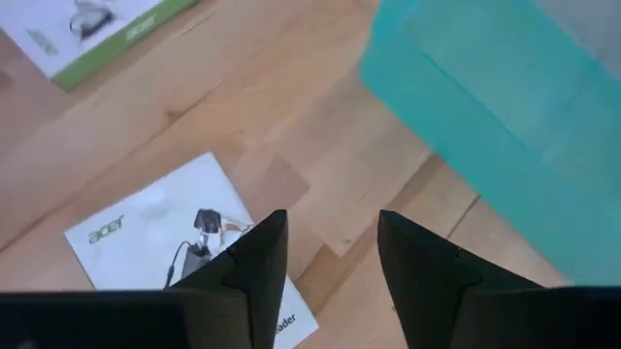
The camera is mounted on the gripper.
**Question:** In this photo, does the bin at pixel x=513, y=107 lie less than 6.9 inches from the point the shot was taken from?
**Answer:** no

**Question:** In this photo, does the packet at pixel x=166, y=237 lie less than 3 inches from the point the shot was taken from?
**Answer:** no

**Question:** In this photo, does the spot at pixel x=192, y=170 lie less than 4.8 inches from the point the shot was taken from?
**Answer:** no

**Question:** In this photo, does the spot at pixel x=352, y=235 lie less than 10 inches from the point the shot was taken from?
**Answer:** yes

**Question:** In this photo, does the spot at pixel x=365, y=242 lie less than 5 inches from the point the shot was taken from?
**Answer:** no

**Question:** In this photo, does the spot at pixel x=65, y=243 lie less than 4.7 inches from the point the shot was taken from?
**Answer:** no

